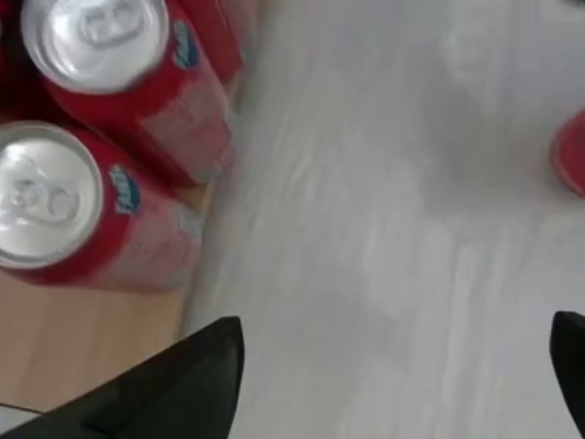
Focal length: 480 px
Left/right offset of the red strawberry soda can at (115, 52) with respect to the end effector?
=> To line the gripper up with the red strawberry soda can at (115, 52), it needs to move 97 mm left.
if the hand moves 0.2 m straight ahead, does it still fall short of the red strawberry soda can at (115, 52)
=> no
